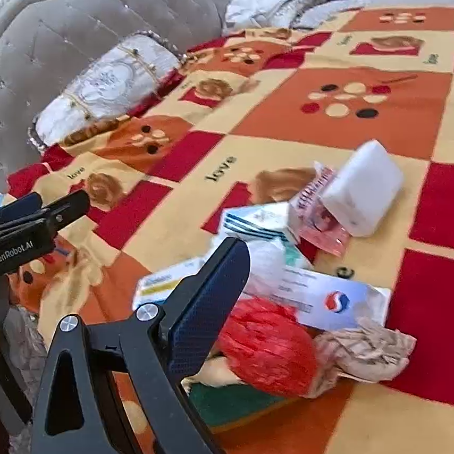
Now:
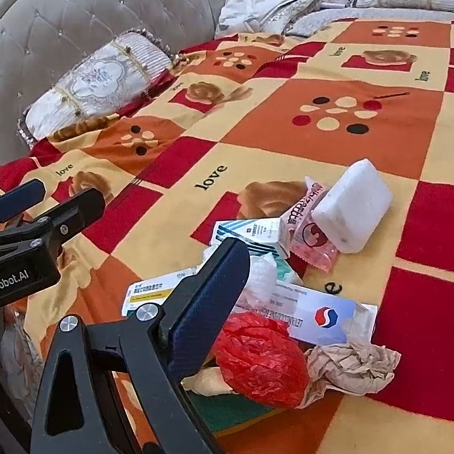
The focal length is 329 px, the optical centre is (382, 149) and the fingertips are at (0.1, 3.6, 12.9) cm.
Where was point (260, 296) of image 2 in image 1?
[268, 282]
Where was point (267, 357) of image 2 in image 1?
[272, 343]
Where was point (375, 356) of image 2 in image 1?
[387, 341]
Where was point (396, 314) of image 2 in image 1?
[410, 297]
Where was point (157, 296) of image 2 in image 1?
[165, 288]
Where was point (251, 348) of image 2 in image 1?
[257, 335]
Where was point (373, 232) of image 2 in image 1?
[384, 214]
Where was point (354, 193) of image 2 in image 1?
[364, 176]
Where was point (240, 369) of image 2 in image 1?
[244, 356]
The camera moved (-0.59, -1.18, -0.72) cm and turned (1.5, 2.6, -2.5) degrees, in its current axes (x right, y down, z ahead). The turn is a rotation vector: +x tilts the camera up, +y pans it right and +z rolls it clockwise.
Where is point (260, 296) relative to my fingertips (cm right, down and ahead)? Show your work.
In image 1: (268, 282)
Lens distortion: too large to triangulate
Estimated depth ~ 22.3 cm
Right of the camera ~ -9.3 cm
Down from the camera ~ 11.3 cm
Offset = (right, down, depth) - fingertips = (-9.3, 11.3, 22.3) - (0.1, 3.6, 12.9) = (-9.4, 7.7, 9.4) cm
Is that point where the fingertips would close? no
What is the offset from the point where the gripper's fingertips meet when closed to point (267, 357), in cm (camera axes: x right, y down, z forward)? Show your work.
In image 1: (272, 343)
Lens distortion: too large to triangulate
Estimated depth ~ 15.9 cm
Right of the camera ~ -6.9 cm
Down from the camera ~ 12.4 cm
Offset = (right, down, depth) - fingertips = (-6.9, 12.4, 15.9) - (0.1, 3.6, 12.9) = (-7.0, 8.8, 3.0) cm
Is that point where the fingertips would close? no
